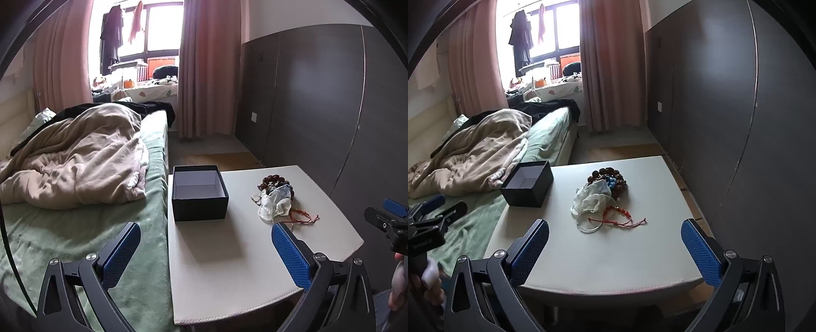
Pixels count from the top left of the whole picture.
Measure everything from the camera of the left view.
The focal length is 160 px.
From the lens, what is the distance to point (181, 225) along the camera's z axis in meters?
0.297

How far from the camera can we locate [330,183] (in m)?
0.652

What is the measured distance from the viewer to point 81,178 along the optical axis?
29.1 cm

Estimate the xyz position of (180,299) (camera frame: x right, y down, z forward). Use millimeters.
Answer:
(-36, 177, 178)

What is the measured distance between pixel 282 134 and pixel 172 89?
121.9cm

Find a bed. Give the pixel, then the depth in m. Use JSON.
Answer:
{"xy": [76, 230], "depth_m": 0.250}

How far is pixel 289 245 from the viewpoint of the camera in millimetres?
78

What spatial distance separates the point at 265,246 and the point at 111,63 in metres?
2.370

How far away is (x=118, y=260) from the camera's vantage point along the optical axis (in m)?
0.070

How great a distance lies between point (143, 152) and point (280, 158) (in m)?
0.982

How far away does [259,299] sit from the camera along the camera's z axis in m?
0.174

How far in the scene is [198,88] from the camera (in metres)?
1.432

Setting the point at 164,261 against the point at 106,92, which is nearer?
the point at 164,261

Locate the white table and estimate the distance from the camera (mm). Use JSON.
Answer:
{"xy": [229, 268], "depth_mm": 225}

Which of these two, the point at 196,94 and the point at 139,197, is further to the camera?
the point at 196,94

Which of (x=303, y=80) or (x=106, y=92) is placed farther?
(x=106, y=92)

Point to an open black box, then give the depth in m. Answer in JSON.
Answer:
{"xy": [199, 193], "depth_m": 0.375}

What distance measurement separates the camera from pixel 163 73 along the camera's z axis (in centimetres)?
151.0

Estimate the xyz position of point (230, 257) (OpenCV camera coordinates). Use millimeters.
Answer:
(43, 137, 244)

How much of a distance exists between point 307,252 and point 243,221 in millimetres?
252
